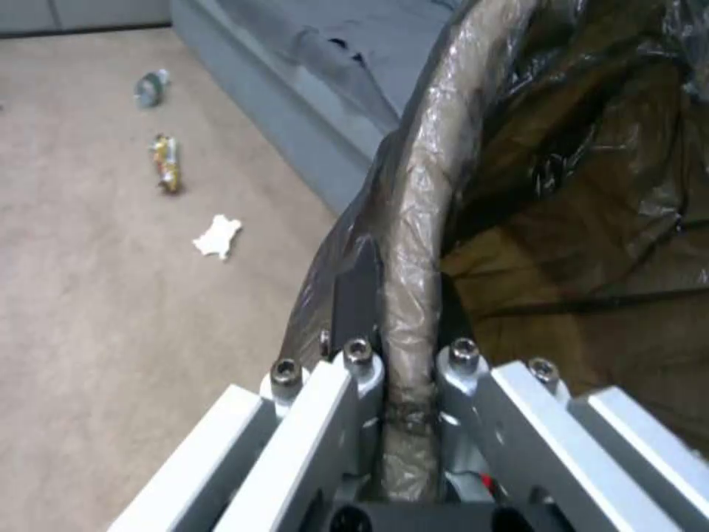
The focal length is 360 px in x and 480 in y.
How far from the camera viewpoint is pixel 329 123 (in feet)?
2.62

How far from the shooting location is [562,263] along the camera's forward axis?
224 millimetres

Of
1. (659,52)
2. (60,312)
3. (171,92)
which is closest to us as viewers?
(659,52)

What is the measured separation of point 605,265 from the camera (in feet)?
0.70

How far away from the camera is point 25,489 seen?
1.543 ft

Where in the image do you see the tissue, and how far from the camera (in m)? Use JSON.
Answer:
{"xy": [218, 236], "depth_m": 0.805}

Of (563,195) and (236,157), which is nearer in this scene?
(563,195)

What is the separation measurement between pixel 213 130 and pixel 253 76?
0.18 m

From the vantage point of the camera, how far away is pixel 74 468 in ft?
1.62

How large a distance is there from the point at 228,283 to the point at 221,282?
1.3 cm

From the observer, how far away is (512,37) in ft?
0.39

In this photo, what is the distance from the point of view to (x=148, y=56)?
1.33 metres

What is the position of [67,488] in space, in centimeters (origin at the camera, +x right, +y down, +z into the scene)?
(-38.4, 22.3, 47.7)

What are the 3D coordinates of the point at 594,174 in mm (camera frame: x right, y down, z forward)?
(138, -40, 202)

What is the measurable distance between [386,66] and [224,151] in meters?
0.54

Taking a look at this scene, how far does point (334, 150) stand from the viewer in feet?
2.68

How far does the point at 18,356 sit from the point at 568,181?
779 mm
